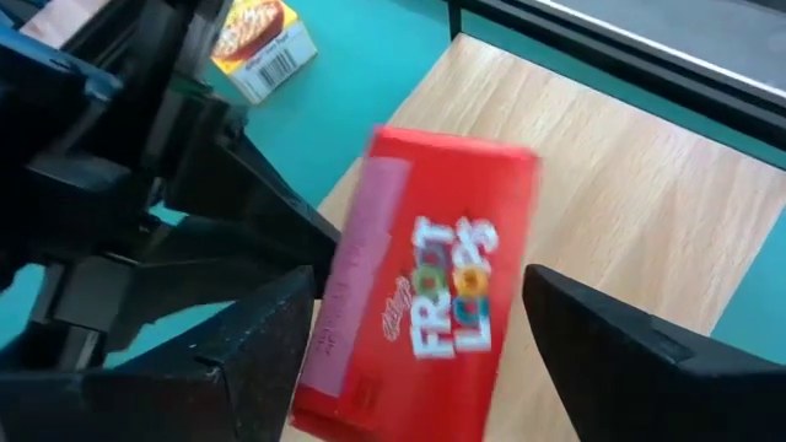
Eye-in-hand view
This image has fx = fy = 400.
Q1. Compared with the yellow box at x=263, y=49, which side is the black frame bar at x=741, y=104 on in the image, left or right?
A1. Right.

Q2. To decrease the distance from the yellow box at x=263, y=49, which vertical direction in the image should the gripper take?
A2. Up.

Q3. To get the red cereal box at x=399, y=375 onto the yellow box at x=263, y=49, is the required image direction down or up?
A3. Up.

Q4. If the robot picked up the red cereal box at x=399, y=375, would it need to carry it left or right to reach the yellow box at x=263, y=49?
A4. Left.

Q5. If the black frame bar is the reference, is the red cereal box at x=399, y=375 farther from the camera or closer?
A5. Closer.

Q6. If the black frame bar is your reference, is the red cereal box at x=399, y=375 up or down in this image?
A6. Down.

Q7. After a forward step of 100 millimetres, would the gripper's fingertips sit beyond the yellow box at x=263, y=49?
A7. Nope.

